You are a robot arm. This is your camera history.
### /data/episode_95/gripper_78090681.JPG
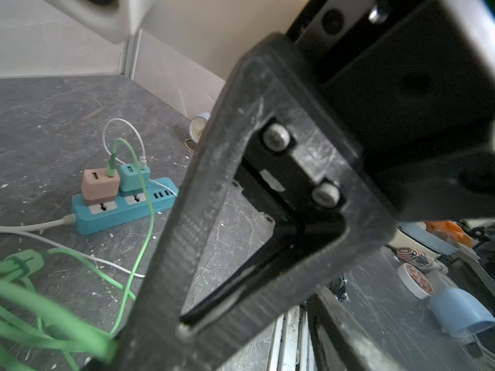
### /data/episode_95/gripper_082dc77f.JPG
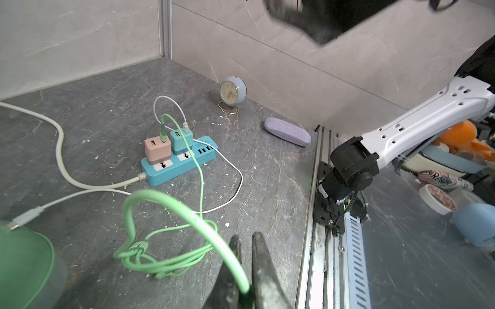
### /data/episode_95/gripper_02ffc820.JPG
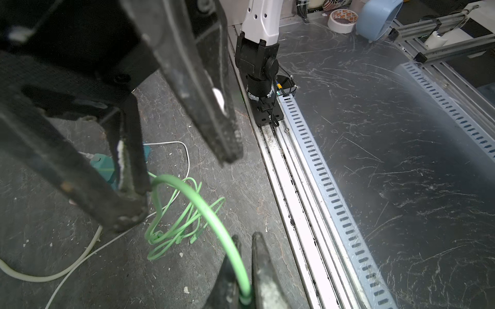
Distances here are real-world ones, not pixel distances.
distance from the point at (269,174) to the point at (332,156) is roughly 14.7 cm
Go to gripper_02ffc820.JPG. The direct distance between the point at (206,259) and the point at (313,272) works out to 18.6 cm.
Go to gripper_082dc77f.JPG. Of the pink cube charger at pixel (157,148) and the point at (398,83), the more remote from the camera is the point at (398,83).
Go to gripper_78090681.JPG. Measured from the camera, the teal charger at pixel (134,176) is 32.0 cm away.
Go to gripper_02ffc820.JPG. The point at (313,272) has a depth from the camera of 29.6 cm.
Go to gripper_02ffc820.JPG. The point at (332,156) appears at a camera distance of 38.6 cm.
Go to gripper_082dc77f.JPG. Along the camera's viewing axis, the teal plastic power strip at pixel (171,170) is 34.9 cm out.
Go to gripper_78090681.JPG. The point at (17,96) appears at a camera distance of 40.6 cm.
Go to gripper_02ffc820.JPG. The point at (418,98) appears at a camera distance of 44.5 cm.
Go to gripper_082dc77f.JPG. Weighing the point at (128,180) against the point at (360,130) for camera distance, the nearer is the point at (128,180).
